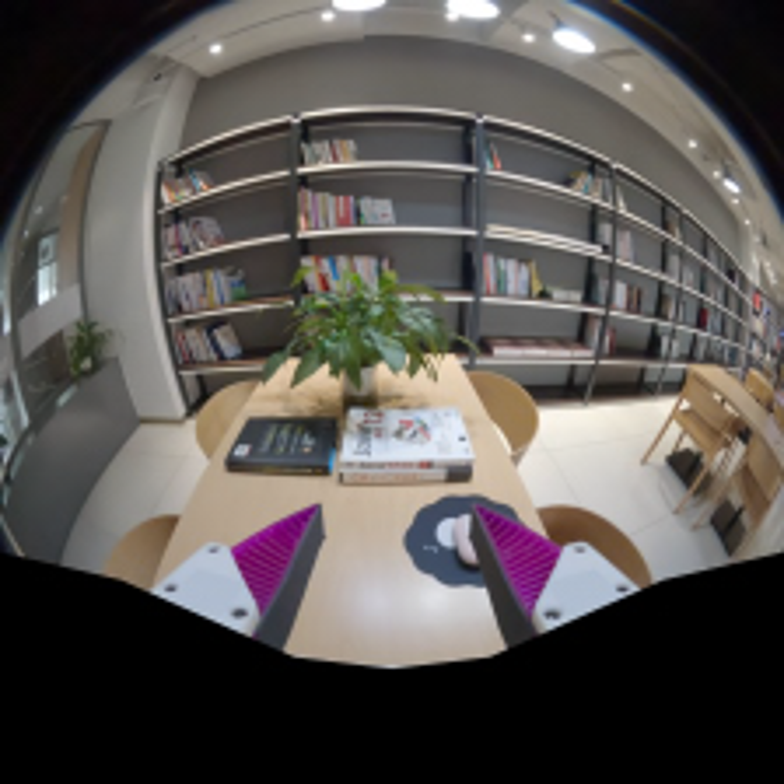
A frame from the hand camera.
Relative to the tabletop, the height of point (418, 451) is 54 millimeters.
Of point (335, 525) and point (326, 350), point (335, 525) is lower.
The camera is 452 millimeters above the tabletop.
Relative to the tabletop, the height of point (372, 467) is 40 millimeters.
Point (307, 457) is 31 millimeters above the tabletop.
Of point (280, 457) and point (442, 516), point (442, 516) is lower.
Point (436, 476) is 16 millimeters above the tabletop.
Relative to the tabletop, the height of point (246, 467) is 18 millimeters.
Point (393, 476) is 18 millimeters above the tabletop.
